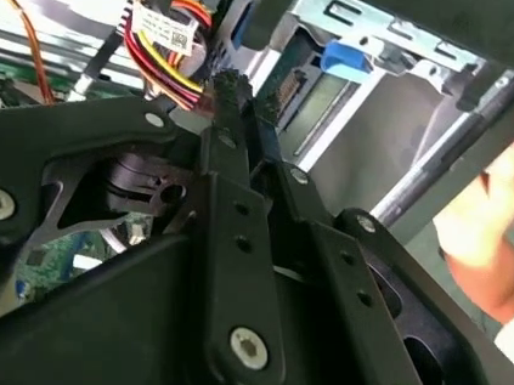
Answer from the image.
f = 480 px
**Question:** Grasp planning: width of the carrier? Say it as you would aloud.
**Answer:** one centimetre

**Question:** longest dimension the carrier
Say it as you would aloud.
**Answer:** two centimetres

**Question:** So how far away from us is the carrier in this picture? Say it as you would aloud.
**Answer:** seventeen centimetres

